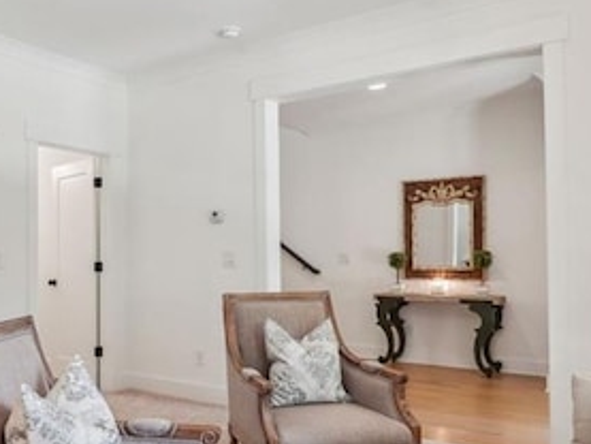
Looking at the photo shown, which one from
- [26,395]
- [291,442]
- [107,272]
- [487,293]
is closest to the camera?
[26,395]

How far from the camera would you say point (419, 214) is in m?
6.69

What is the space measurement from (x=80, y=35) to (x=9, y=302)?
76.0 inches

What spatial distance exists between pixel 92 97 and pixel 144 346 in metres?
2.12

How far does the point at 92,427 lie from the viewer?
5.07ft

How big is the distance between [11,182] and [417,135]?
4.23m

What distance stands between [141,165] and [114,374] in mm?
1794

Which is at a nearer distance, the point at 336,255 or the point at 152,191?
the point at 152,191

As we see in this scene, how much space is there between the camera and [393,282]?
6795 mm

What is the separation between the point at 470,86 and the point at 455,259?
1.69 m

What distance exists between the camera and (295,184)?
7.32 meters

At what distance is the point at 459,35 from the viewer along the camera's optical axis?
12.9 ft

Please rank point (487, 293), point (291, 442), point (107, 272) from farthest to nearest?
point (487, 293)
point (107, 272)
point (291, 442)

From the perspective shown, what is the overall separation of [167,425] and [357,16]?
3159 mm

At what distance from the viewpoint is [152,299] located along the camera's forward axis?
16.2 ft

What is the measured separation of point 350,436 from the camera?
262 centimetres

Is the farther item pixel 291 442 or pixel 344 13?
pixel 344 13

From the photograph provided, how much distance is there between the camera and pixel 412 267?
6676mm

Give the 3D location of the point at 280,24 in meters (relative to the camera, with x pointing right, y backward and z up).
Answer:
(-0.14, -4.23, 1.32)

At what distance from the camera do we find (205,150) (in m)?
4.79

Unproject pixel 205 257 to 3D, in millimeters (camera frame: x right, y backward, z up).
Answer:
(-729, -4743, -283)

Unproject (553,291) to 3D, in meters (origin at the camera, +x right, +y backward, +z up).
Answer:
(1.36, -3.67, -0.39)

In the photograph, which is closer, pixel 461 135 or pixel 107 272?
pixel 107 272
